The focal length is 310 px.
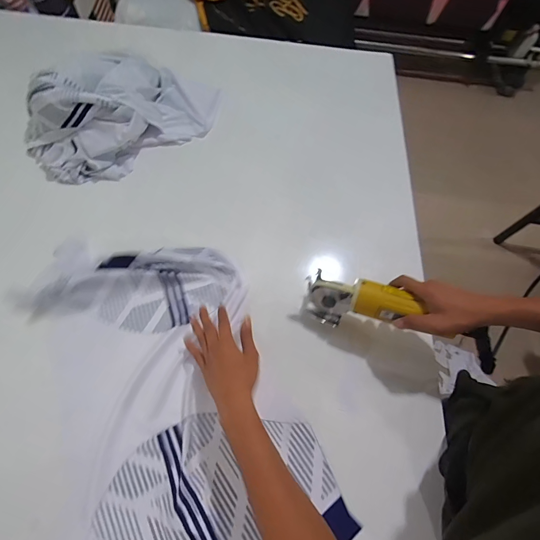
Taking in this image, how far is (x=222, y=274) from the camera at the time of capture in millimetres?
617

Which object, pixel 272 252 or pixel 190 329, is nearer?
pixel 190 329

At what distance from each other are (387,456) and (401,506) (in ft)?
0.22

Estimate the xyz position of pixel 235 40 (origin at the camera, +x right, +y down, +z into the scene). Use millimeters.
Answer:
(-107, -708, 973)

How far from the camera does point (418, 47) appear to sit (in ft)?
7.34

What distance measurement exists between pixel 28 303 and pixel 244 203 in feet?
2.22

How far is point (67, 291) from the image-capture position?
57.5cm

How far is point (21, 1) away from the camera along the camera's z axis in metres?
1.04

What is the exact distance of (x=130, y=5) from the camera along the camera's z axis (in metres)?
1.06

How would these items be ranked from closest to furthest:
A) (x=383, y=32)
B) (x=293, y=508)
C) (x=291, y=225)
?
(x=293, y=508)
(x=291, y=225)
(x=383, y=32)

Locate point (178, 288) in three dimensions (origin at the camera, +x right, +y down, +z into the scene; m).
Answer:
(-0.176, 0.036, 0.601)

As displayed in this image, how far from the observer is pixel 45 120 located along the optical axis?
67.8 centimetres

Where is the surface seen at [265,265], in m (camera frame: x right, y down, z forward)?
(-0.021, -0.021, 1.395)

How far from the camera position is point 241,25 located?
3.458ft

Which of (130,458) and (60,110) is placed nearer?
(130,458)

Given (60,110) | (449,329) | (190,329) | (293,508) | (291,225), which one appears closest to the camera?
(293,508)

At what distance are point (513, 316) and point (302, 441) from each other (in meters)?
0.36

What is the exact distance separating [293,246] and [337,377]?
0.87 metres

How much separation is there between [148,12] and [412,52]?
200.4cm

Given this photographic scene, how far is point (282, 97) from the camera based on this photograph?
112.0 centimetres

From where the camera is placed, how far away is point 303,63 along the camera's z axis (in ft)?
3.32

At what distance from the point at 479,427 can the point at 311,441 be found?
24.1cm

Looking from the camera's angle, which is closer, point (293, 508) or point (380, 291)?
point (293, 508)
